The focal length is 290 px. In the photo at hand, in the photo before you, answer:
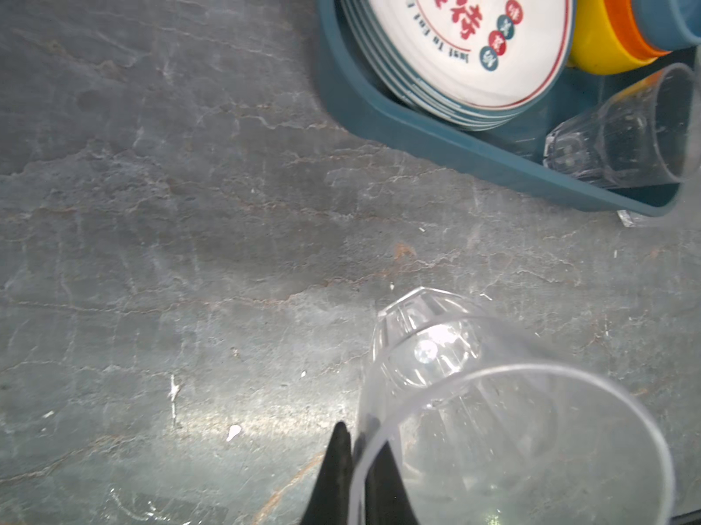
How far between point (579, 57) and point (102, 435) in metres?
0.462

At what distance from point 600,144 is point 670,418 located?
405 millimetres

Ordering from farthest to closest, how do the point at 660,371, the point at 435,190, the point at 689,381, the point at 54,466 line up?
the point at 689,381
the point at 660,371
the point at 435,190
the point at 54,466

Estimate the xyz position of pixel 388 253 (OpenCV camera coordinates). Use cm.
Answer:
(3.1, -0.6, 23.7)

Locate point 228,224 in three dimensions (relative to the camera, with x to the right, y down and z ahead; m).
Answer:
(-0.080, -0.023, 0.197)

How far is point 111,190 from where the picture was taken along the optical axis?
175 mm

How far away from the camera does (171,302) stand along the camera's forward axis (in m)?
0.186

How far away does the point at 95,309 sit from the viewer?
17.3 cm

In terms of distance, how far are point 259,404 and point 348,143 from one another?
188 mm

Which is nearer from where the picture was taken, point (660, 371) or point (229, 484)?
point (229, 484)

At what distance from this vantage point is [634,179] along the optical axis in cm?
23.9

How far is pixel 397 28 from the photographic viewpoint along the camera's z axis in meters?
0.197

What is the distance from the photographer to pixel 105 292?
0.174 metres

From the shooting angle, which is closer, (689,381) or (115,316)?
(115,316)

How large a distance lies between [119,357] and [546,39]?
37.9 centimetres

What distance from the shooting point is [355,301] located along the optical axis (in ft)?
0.748

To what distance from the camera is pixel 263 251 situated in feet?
0.670

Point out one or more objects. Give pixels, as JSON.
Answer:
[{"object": "clear tumbler", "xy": [488, 410]}]
